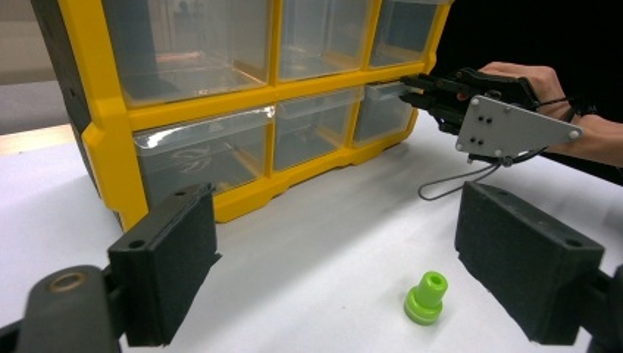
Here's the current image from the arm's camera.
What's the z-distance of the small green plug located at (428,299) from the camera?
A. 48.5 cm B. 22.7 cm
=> B.
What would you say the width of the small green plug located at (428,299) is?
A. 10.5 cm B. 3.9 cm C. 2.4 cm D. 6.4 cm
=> C.
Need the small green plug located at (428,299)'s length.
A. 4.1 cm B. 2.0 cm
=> A.
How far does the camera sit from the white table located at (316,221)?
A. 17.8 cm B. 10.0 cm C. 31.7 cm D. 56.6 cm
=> C.
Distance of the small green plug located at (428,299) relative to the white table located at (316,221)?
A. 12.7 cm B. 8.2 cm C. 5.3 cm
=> A.
